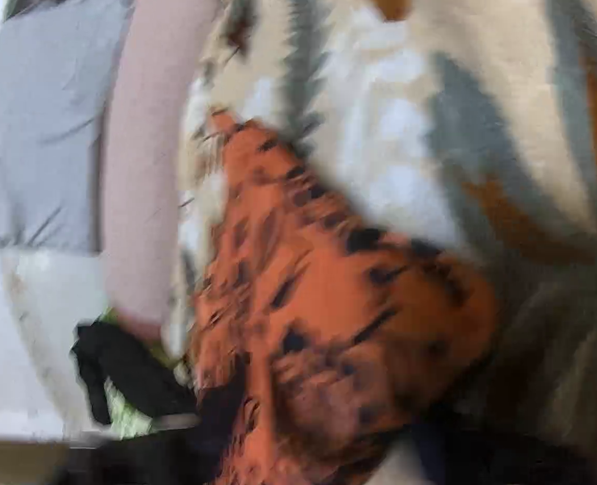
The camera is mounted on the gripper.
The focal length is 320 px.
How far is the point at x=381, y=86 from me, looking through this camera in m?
0.133 m
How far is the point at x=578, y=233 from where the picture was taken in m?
0.060 m
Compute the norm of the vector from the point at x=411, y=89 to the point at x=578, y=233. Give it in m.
0.086 m
